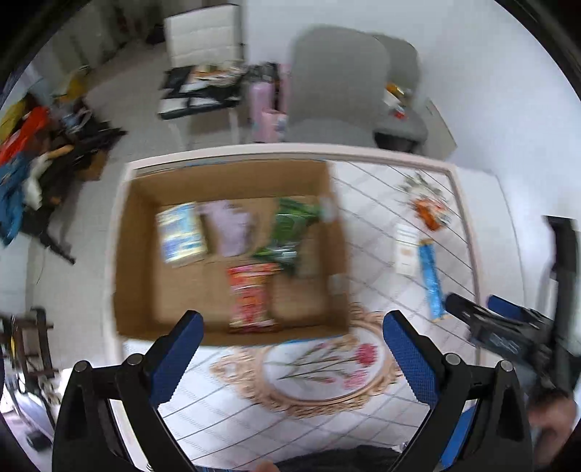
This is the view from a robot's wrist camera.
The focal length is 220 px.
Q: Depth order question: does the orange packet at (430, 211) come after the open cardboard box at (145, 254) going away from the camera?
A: yep
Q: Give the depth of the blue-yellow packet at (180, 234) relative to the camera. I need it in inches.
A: Maybe 13.0 inches.
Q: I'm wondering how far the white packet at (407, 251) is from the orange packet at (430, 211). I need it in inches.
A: That's roughly 4.1 inches.
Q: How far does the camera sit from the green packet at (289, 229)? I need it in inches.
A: Its depth is about 13.7 inches.
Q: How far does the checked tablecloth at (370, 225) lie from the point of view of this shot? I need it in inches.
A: Roughly 16.7 inches.
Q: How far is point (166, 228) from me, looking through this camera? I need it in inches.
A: About 13.0 inches from the camera.
